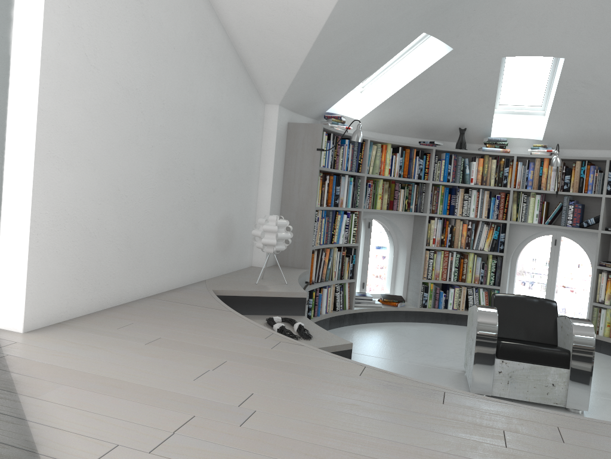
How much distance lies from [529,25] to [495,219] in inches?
86.6

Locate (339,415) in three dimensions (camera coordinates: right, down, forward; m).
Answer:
(0.12, 0.68, 1.79)

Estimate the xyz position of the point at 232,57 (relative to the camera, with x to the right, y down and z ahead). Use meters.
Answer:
(-0.56, -1.20, 4.06)

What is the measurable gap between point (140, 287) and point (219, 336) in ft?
2.84

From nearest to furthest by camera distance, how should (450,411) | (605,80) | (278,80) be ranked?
1. (450,411)
2. (278,80)
3. (605,80)

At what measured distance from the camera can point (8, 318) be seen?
238 cm

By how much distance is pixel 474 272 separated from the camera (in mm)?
6237

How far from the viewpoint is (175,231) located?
351cm

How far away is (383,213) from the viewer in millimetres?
6338

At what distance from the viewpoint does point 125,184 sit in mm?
2960

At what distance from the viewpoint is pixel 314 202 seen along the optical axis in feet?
16.2

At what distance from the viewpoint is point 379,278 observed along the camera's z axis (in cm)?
2673

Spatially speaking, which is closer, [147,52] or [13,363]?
[13,363]

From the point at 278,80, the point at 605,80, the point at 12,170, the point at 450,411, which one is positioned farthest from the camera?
the point at 605,80

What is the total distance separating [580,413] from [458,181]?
2979 mm

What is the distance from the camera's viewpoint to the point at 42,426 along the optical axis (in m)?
1.54

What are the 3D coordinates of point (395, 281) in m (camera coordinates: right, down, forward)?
(1.13, 0.85, 6.64)

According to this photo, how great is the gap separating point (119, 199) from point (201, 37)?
1347 mm

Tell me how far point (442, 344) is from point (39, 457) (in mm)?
4542

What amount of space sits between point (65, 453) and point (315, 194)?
12.1 ft

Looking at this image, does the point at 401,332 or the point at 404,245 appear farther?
the point at 404,245

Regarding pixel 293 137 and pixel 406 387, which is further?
pixel 293 137

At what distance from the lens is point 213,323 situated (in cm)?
281
